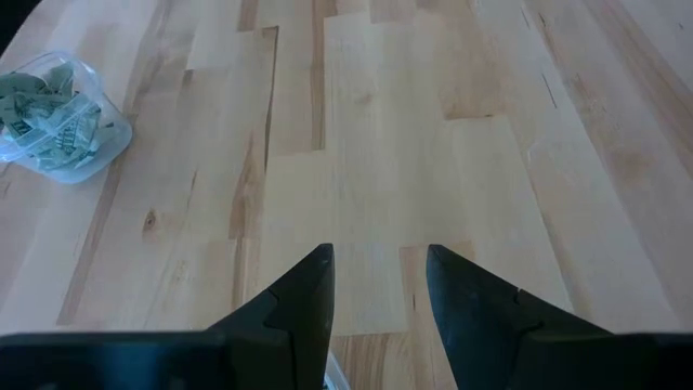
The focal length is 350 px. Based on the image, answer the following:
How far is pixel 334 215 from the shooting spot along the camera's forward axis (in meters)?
0.229

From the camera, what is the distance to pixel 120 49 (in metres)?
0.348

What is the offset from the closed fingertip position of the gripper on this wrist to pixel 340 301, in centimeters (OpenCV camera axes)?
(-1.5, 4.0, 9.2)

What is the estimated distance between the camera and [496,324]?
6.5 centimetres

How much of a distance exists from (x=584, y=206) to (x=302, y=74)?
22.8 cm

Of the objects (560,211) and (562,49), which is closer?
(560,211)

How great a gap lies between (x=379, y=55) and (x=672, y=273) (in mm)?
243

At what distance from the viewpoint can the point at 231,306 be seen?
209 millimetres

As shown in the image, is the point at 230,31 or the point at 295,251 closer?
the point at 295,251

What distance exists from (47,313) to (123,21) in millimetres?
306

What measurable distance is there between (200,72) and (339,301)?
0.799 ft

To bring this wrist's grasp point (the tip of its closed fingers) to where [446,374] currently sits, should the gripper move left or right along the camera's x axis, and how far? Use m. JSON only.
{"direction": "right", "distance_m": 0.039}

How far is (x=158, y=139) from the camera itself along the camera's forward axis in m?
0.283

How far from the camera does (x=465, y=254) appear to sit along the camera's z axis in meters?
0.204

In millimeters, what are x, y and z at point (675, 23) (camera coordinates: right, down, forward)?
(248, -133, 265)

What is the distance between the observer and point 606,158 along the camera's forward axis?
0.221 m

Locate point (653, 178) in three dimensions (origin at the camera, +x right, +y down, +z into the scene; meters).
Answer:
(0.184, -0.012, 0.210)

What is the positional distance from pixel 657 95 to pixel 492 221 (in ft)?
0.501

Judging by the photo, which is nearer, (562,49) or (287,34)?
(562,49)

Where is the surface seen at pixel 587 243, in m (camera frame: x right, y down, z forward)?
(0.135, 0.026, 0.198)

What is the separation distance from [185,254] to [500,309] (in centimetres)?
21.4

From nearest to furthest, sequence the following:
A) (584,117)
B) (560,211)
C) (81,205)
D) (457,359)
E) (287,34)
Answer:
(457,359)
(560,211)
(584,117)
(81,205)
(287,34)

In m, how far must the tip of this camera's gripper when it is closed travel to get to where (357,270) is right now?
0.102

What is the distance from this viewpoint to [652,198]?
204 millimetres

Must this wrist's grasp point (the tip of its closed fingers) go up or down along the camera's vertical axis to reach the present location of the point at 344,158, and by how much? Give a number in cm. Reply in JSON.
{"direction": "up", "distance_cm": 4.7}

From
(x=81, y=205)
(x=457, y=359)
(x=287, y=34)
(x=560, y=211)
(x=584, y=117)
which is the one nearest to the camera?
(x=457, y=359)

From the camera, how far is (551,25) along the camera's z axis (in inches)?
11.15
